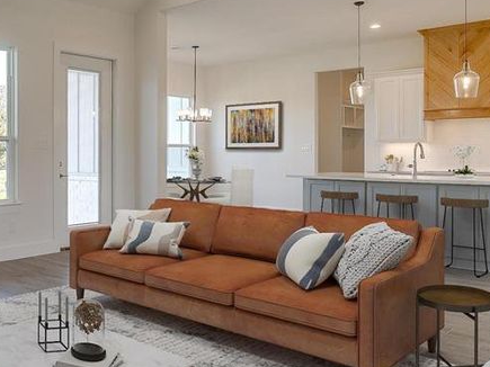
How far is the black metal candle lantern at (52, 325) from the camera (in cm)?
269.9
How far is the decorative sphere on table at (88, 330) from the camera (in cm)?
235.7
